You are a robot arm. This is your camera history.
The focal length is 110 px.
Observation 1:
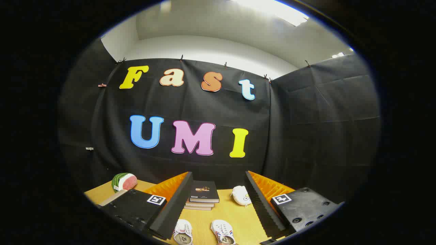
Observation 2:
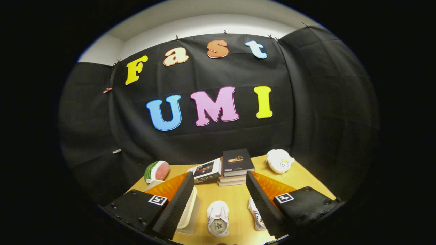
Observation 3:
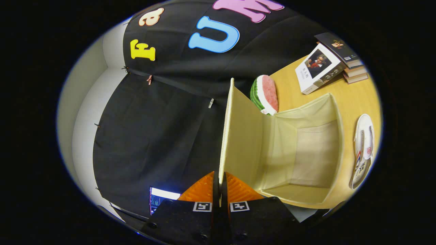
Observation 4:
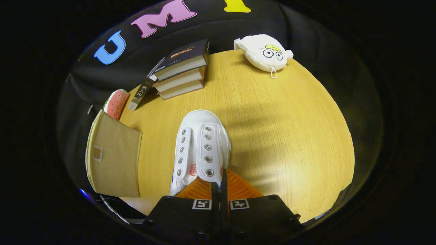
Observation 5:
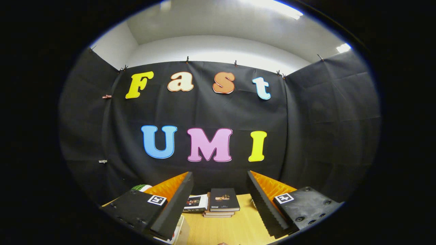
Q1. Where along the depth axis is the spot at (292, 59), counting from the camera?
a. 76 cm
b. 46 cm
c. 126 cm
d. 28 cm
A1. c.

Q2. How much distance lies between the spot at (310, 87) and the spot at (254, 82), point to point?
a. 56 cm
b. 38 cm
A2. a.

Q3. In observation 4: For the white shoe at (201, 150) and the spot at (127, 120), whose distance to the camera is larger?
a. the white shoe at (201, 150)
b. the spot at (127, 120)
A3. b.

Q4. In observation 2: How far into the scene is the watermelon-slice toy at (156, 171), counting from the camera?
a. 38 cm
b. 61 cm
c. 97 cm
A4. b.

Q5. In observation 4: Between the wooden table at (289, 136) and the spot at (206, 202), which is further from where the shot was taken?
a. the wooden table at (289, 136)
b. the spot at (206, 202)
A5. a.

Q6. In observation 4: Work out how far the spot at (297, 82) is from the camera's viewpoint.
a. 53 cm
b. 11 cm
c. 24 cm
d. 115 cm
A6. c.

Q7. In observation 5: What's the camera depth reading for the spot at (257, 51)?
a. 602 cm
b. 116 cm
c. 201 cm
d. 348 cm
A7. b.

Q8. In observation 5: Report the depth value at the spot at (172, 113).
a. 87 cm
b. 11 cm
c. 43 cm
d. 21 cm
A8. a.

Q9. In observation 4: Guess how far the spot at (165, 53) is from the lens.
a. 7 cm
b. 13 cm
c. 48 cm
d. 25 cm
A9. c.

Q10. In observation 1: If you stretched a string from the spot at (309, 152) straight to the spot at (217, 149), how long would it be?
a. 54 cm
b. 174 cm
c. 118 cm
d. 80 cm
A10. d.

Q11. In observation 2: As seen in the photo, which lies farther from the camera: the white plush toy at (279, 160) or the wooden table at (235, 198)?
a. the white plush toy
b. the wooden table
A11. a.

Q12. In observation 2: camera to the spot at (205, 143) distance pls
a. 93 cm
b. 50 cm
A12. a.

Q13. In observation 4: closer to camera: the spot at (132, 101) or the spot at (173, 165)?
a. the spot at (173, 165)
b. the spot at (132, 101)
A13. a.

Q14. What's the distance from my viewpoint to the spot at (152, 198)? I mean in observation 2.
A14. 6 cm

